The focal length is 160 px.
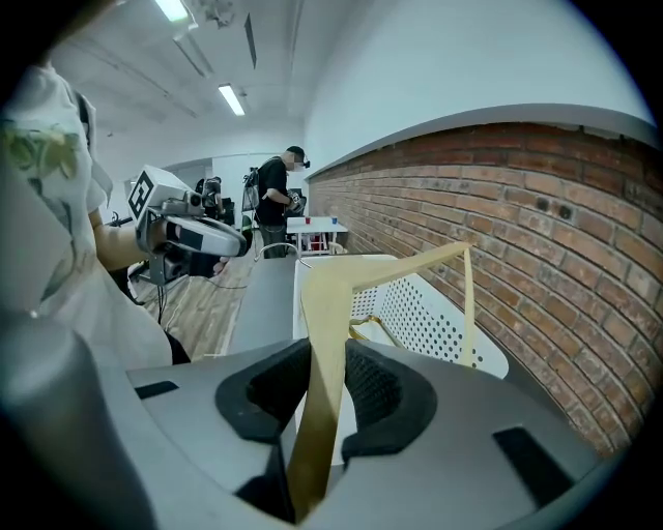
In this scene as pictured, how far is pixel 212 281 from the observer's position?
1849 millimetres

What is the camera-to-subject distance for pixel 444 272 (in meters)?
0.583

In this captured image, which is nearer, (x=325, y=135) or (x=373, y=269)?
(x=373, y=269)

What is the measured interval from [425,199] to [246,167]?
13.797 feet

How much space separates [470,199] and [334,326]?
0.664 m

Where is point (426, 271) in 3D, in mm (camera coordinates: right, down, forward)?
(465, 46, 685)

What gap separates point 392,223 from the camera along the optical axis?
36.08 inches

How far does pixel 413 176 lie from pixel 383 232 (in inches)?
15.97

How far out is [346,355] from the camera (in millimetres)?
99

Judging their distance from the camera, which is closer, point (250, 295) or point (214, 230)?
point (214, 230)

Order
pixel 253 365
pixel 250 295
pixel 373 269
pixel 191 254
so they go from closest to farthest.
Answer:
pixel 253 365
pixel 373 269
pixel 191 254
pixel 250 295

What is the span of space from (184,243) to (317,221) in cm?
180.3

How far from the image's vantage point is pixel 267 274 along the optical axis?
704 millimetres

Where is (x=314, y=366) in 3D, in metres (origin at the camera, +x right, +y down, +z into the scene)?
(-0.011, 0.074, 0.098)

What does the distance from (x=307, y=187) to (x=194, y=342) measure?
365.6cm

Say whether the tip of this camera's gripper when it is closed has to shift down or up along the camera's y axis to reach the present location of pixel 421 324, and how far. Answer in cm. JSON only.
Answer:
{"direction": "down", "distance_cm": 7.6}

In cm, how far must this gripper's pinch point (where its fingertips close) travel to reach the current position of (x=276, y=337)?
36.1

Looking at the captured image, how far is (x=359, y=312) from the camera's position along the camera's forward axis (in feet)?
1.518

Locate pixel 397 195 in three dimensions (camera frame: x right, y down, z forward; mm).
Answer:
(395, -393, 834)

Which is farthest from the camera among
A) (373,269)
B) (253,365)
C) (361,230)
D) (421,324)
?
(361,230)

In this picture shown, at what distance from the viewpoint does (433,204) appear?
0.607 m

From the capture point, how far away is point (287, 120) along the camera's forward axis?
2.985 m

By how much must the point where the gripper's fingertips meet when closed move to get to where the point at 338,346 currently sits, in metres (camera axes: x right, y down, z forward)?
(0.013, 0.007, -0.003)

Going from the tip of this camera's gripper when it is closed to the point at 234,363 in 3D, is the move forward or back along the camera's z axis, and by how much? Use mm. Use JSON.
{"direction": "back", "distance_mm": 44}

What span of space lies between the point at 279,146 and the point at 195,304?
382.3 centimetres

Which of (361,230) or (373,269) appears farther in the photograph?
(361,230)

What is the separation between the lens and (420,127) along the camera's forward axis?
1.536ft
